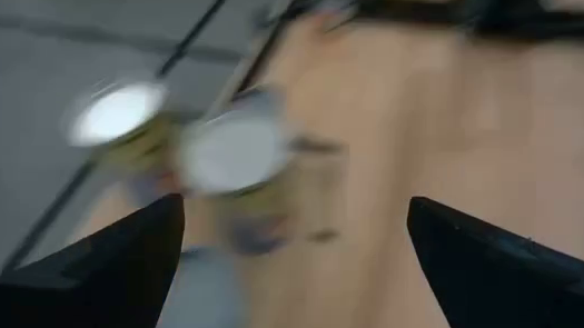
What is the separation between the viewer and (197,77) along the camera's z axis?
192.9 centimetres

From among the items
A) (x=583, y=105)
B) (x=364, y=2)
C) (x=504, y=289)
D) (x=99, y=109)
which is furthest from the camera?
(x=364, y=2)

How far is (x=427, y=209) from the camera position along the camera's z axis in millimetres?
101

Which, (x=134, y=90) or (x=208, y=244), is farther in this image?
(x=208, y=244)

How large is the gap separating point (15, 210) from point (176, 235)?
1.830 metres

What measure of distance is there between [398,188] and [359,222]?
70 millimetres

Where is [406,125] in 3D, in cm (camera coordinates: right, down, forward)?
(16.2, -5.5, 51.8)

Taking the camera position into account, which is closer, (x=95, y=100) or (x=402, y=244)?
(x=95, y=100)

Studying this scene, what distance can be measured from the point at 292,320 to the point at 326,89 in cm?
34.5

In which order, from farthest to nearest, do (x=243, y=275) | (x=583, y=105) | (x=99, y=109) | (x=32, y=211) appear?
1. (x=32, y=211)
2. (x=583, y=105)
3. (x=243, y=275)
4. (x=99, y=109)

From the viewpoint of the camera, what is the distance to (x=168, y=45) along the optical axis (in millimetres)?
2095

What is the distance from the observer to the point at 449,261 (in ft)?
0.300

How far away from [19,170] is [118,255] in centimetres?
199.1

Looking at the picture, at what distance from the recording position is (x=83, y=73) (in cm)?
200.3

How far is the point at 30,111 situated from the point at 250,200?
2.169 m

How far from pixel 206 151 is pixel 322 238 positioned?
25.2 cm

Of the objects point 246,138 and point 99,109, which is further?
point 99,109

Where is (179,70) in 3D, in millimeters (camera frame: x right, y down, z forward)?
(-632, -525, 1973)

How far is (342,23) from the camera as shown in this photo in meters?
0.664

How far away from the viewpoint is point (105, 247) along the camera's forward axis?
0.225 feet

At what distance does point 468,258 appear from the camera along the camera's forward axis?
0.277 ft

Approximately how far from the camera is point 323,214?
0.450m

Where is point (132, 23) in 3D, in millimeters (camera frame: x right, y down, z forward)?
(-1044, -920, 2270)
